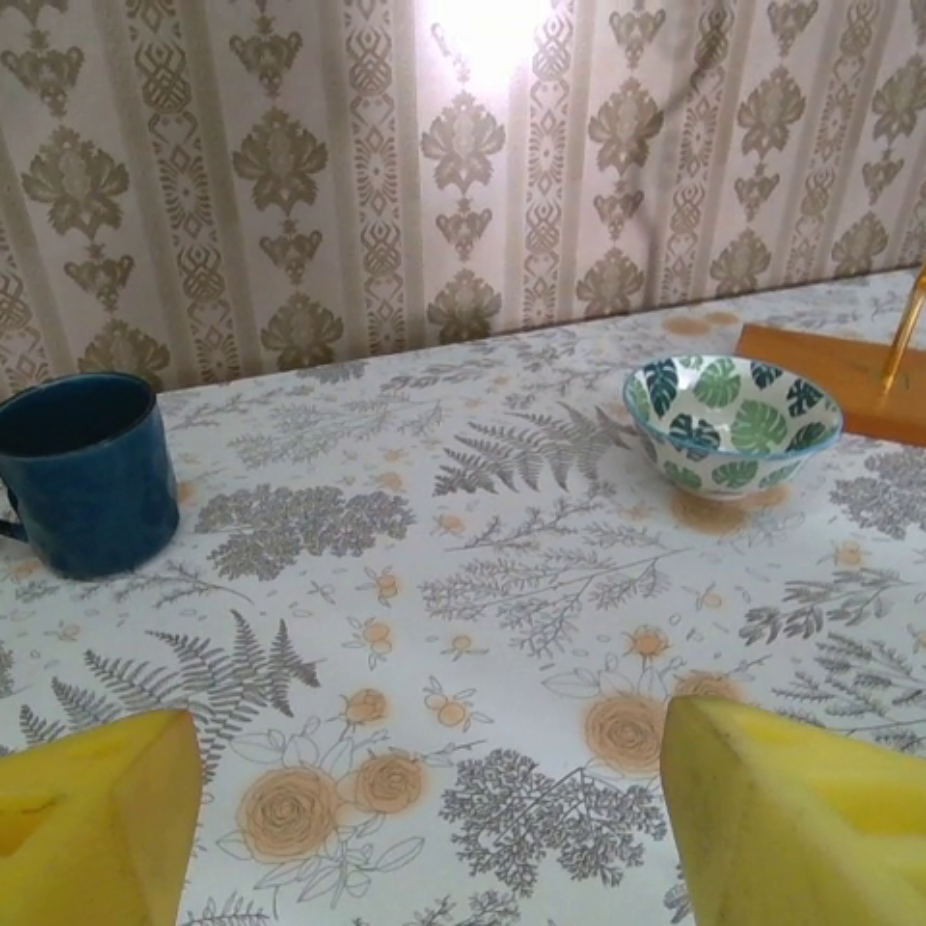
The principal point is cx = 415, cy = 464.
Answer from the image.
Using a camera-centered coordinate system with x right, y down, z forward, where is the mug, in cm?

(-16.5, 0.5, 37.0)

